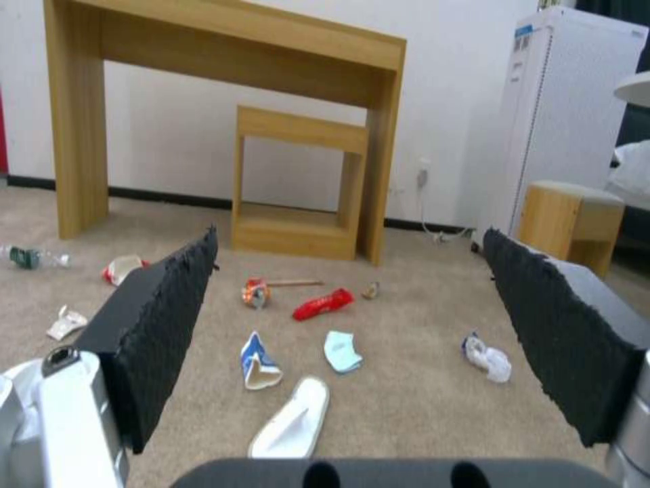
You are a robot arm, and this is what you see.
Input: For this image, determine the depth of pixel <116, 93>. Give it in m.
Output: 1.78 metres
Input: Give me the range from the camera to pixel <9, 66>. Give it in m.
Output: 1.66 metres
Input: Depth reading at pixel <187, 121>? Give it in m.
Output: 1.88 metres
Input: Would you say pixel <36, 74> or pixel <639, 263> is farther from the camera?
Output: pixel <639, 263>
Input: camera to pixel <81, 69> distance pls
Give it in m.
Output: 1.33 metres
